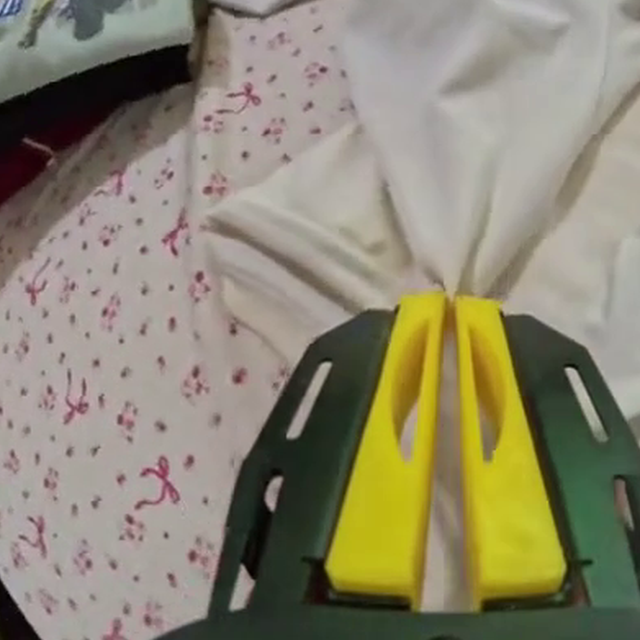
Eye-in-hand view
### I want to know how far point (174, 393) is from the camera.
As far as I can tell, point (174, 393) is 8.8 inches from the camera.

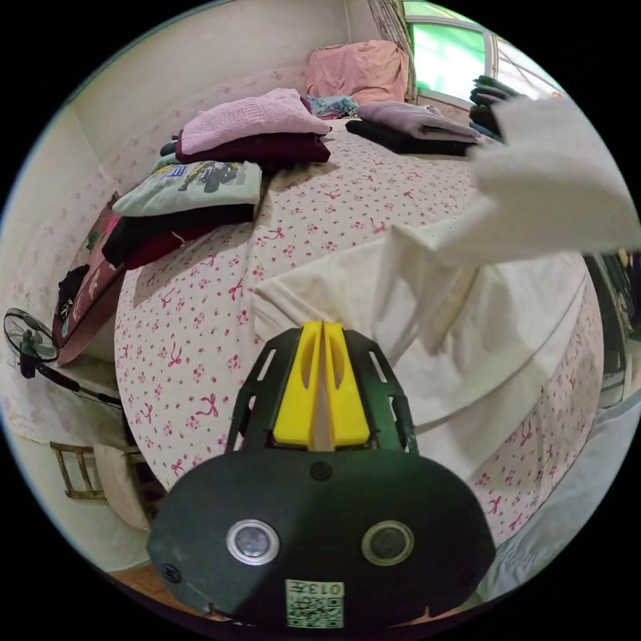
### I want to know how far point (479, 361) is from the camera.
As far as I can tell, point (479, 361) is 5.2 inches from the camera.

